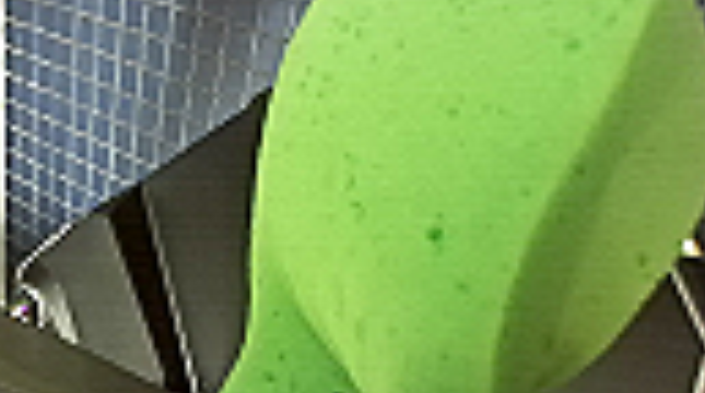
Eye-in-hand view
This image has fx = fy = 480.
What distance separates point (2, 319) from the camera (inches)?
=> ~9.0 in
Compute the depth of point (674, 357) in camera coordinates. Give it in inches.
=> ~10.2 in
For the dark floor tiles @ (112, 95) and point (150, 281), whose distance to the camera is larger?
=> the dark floor tiles @ (112, 95)
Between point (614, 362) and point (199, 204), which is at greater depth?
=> point (199, 204)
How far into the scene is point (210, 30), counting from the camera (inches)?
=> ~26.9 in
